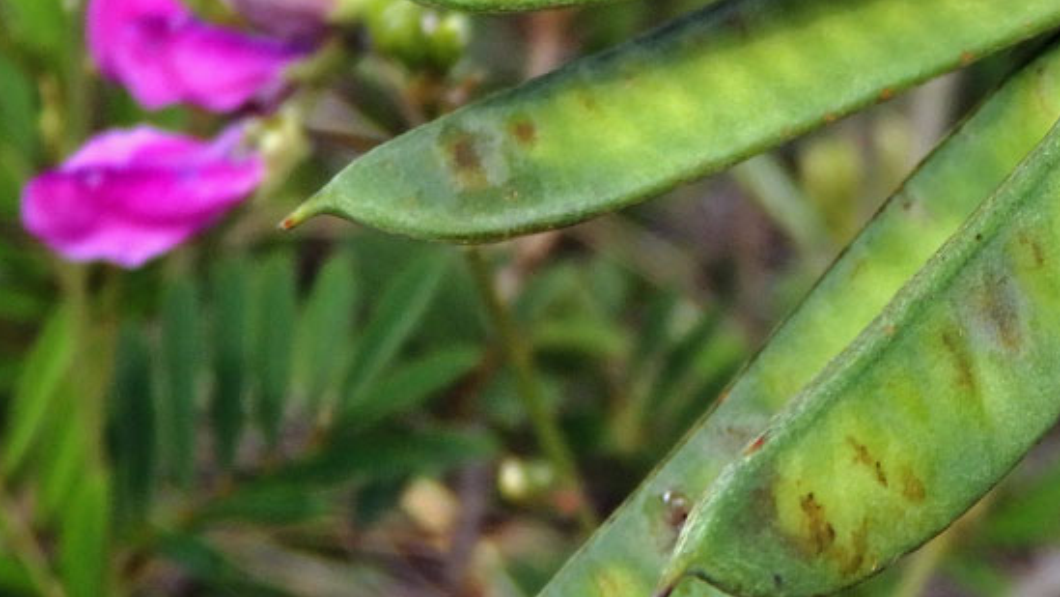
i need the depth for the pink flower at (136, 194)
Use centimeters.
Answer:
About 19.8 centimeters
